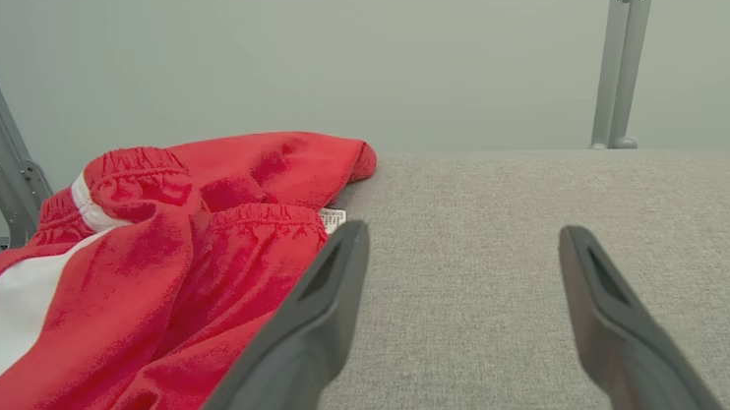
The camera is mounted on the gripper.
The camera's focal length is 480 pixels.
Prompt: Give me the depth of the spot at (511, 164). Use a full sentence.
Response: The z-distance from the camera to the spot at (511, 164) is 423 millimeters.

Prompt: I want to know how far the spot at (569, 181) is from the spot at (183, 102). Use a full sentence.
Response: The vector from the spot at (569, 181) to the spot at (183, 102) has a length of 617 millimeters.

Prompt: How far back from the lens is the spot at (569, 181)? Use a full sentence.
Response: In this image, the depth of the spot at (569, 181) is roughly 379 millimeters.

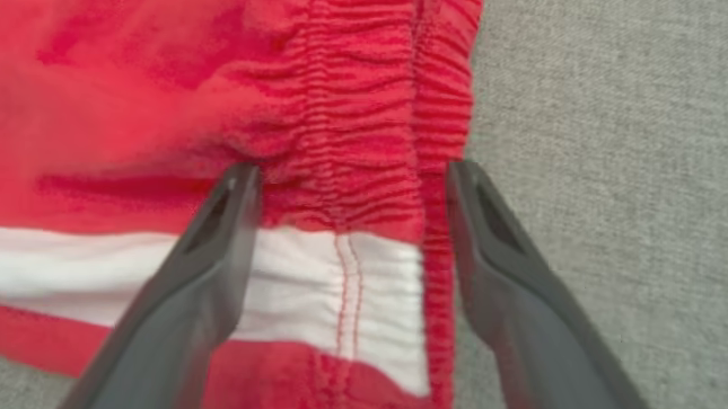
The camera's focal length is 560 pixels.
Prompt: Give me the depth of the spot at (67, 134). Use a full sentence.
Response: The z-distance from the camera to the spot at (67, 134) is 119 millimeters.

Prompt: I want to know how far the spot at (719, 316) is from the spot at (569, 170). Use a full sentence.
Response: The vector from the spot at (719, 316) to the spot at (569, 170) has a length of 37 millimeters.

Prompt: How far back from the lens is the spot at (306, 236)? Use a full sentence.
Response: In this image, the depth of the spot at (306, 236) is roughly 102 millimeters.

